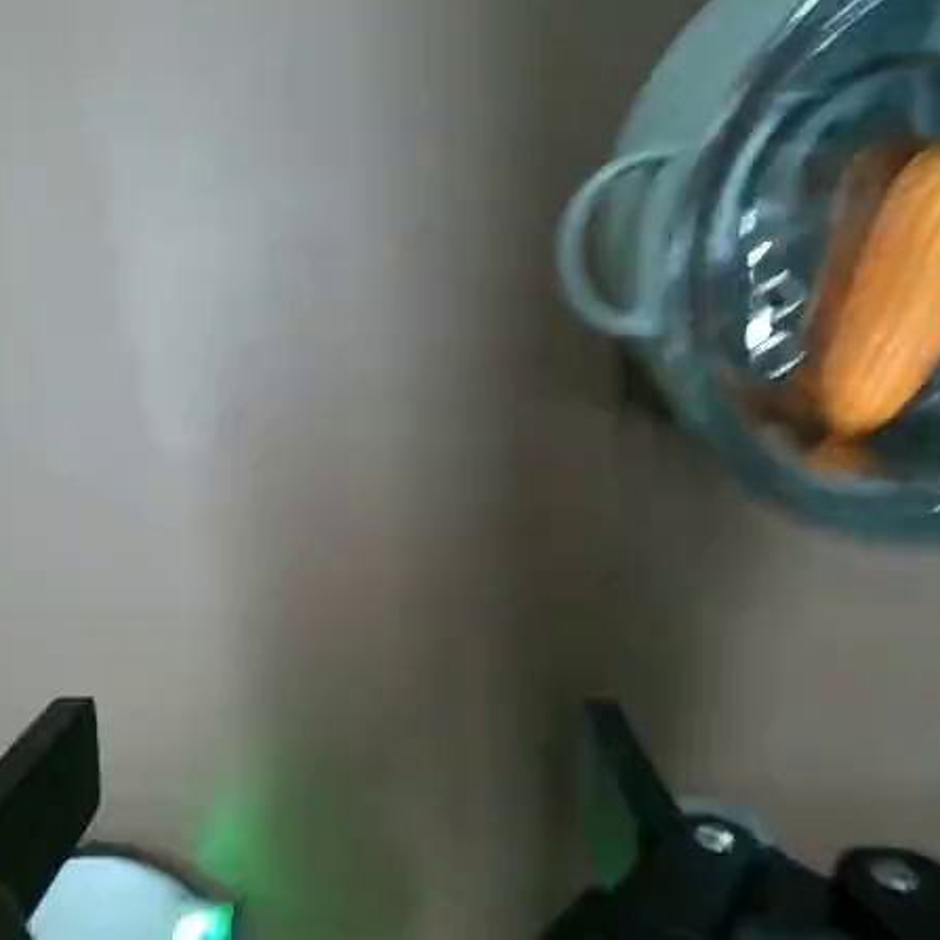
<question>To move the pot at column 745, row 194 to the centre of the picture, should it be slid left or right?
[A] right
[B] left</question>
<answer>[B]</answer>
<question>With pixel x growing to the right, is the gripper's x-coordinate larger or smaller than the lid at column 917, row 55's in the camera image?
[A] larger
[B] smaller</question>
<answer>[B]</answer>
